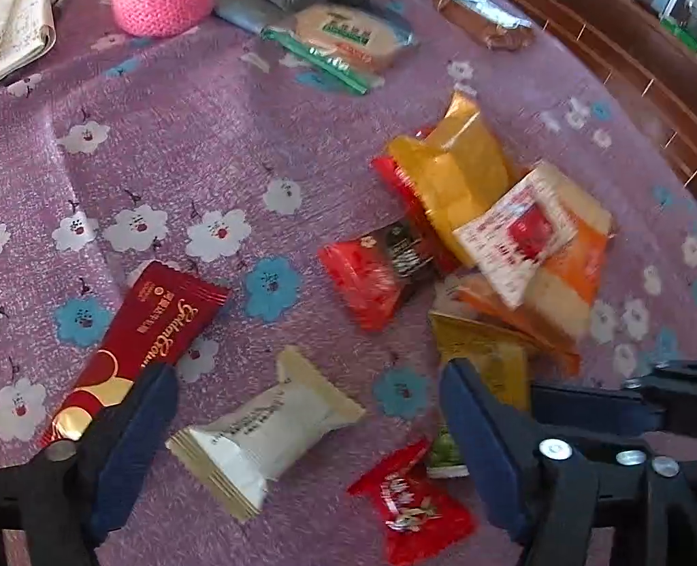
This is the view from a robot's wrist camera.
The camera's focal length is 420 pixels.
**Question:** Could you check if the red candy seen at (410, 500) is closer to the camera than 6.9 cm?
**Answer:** No.

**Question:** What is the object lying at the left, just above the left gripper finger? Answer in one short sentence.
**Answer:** It is a long, dark red snack packet with gold lettering.

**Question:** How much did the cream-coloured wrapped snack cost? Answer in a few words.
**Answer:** Can't tell from the photo.

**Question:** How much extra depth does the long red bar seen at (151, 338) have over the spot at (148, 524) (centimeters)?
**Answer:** 2.5 cm.

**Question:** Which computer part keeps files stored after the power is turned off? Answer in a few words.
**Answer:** The storage drive, such as an SSD.

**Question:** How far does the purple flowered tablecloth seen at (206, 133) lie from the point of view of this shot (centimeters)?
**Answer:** 19.1 cm.

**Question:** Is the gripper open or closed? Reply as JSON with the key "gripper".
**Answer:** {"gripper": "open"}

